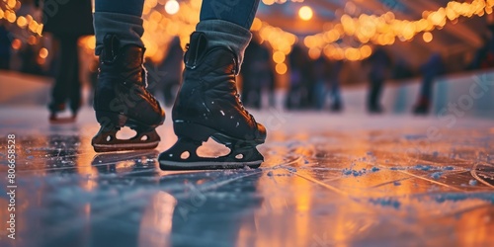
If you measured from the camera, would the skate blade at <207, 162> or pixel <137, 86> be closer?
the skate blade at <207, 162>

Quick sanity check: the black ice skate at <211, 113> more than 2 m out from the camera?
No

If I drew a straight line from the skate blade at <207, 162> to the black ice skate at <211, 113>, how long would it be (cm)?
approx 10.8 cm

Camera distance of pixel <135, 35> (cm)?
The depth is 195.7 cm.

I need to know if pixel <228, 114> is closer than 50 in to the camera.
No

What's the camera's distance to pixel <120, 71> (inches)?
Estimated at 75.7 in.

